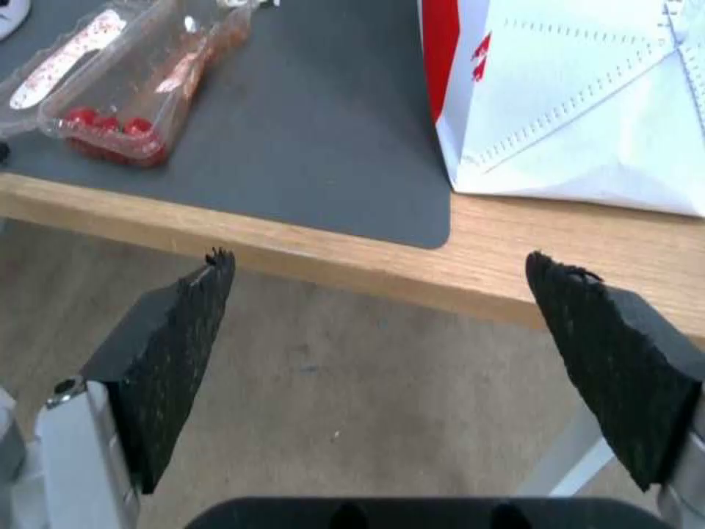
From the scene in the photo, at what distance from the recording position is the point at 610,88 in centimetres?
21.4

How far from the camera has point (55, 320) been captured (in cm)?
108.1

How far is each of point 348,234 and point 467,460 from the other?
81.1 centimetres

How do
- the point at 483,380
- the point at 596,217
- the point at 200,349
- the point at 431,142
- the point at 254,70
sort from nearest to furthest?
1. the point at 200,349
2. the point at 596,217
3. the point at 431,142
4. the point at 254,70
5. the point at 483,380

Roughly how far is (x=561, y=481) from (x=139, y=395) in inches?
24.60

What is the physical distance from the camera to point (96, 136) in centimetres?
26.9

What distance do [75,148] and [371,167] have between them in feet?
0.789

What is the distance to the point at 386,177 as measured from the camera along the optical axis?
0.291 metres

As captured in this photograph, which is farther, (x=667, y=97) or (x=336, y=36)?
(x=336, y=36)

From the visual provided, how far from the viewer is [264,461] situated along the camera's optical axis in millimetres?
894

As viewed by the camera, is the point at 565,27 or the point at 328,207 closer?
the point at 565,27

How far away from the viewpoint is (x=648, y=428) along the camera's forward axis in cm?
7.7

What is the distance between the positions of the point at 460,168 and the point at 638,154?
0.370 ft

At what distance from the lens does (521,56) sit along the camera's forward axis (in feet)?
0.715

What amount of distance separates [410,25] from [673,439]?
0.425m

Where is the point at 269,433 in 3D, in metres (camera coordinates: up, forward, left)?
(-0.332, 0.924, 0.218)

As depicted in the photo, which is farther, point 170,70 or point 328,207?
point 170,70

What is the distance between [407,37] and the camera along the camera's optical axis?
0.411 meters

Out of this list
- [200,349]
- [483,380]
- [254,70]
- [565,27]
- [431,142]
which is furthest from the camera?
[483,380]

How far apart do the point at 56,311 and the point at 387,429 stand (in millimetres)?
1045

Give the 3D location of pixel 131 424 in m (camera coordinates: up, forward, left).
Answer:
(-0.026, 0.075, 0.047)

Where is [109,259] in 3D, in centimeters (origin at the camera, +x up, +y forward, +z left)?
(1.0, 119.3, 82.4)

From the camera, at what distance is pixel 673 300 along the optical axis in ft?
0.760
